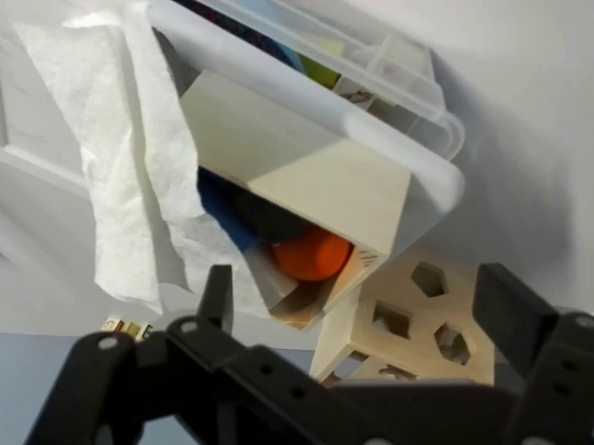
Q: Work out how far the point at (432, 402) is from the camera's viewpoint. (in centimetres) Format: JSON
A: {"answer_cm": 9.2}
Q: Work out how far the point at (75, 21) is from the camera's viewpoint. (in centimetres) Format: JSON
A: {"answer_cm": 21.3}
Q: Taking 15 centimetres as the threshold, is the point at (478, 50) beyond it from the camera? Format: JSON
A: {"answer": true}
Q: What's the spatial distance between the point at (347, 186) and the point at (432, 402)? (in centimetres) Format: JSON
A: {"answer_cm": 15.5}
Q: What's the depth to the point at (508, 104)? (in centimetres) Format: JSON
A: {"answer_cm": 34.8}
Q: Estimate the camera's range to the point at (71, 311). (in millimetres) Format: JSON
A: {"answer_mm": 945}
